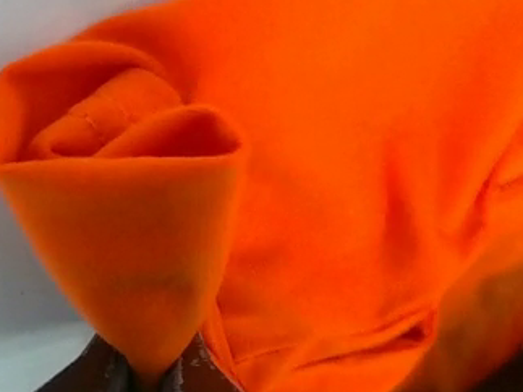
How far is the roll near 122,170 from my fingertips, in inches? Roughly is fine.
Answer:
2 in
